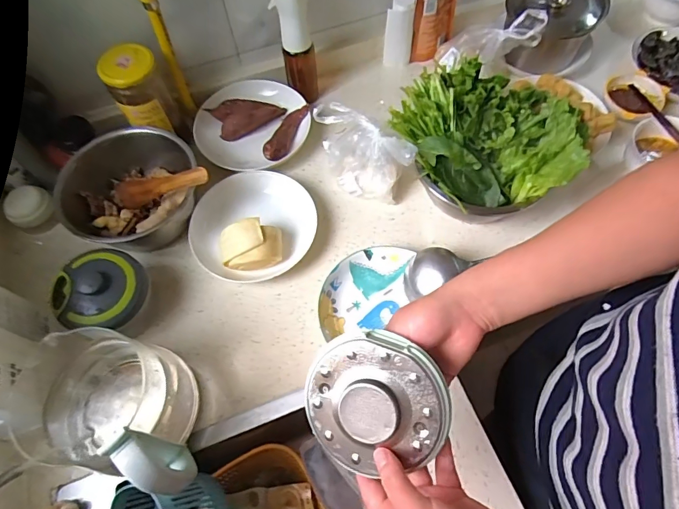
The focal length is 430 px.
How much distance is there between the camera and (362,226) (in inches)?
28.57

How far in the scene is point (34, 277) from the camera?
695 mm

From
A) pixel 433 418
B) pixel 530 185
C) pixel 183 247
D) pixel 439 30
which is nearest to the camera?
pixel 433 418

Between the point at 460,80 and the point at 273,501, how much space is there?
71.2 centimetres

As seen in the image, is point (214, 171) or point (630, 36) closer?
point (214, 171)

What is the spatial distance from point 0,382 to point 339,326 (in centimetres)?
41.1

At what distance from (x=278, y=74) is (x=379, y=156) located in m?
0.321

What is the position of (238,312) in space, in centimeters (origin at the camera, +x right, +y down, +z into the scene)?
(-15.5, 8.9, 65.8)

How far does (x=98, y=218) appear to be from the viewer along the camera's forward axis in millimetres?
674

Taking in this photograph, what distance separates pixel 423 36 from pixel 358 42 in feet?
0.434

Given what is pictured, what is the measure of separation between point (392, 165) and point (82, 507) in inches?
25.73

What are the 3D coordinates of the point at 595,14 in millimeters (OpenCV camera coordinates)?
(499, -469, 832)

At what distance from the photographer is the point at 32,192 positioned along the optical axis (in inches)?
27.98

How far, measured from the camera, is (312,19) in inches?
32.00

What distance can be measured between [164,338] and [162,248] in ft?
0.509

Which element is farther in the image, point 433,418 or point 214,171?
point 214,171

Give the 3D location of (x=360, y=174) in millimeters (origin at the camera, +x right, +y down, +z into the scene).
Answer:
(36, -135, 723)

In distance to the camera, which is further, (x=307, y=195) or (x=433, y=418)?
(x=307, y=195)

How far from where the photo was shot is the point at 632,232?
364 mm

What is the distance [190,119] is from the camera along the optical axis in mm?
810

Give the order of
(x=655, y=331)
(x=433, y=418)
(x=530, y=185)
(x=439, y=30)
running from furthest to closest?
(x=439, y=30) → (x=530, y=185) → (x=433, y=418) → (x=655, y=331)

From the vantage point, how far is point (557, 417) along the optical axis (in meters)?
0.420

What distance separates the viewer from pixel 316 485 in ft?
2.153
